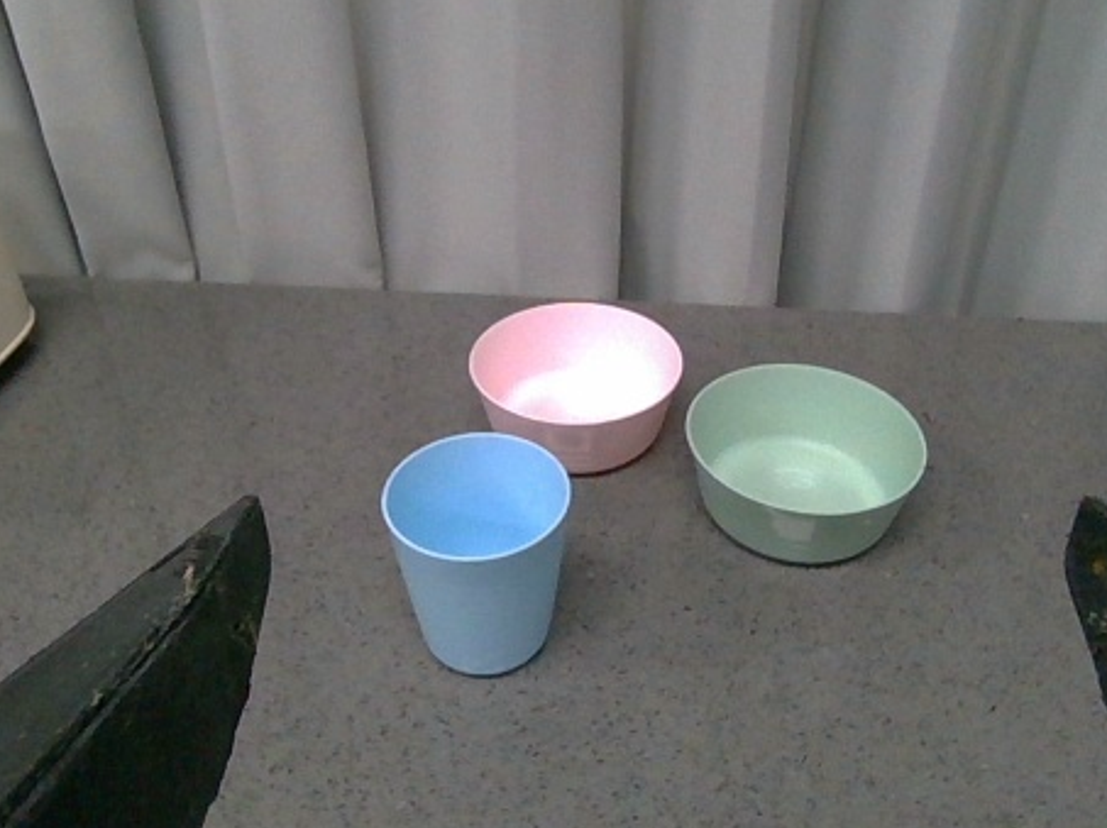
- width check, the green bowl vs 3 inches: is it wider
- yep
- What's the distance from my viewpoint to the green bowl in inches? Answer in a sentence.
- The z-distance from the camera to the green bowl is 21.4 inches.
